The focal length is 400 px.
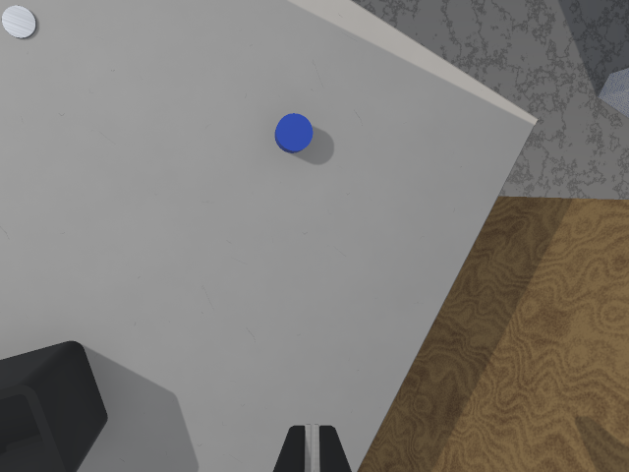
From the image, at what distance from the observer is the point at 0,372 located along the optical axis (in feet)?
0.965

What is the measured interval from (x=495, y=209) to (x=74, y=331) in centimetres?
67.3

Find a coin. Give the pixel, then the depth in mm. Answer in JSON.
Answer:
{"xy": [19, 22], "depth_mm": 300}

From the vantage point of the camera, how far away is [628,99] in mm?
1285

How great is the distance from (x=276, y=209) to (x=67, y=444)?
232mm

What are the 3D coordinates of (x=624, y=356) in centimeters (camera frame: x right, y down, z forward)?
(31.8, 12.4, 40.7)

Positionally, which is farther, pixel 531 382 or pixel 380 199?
pixel 531 382

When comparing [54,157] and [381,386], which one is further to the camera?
[381,386]

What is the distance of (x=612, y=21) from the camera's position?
4.353ft

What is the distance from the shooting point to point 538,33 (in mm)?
1289

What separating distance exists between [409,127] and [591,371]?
33.4 centimetres

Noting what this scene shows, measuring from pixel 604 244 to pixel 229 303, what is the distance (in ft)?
1.492

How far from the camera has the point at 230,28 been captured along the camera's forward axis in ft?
1.072

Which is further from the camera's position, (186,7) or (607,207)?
(607,207)

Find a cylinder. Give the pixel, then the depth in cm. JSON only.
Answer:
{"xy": [293, 133], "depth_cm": 32.4}

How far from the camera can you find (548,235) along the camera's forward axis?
0.577 meters

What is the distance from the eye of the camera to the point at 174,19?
1.047ft

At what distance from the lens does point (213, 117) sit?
333 millimetres

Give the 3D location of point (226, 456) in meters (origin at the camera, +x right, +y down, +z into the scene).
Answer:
(-0.082, 0.205, 0.369)
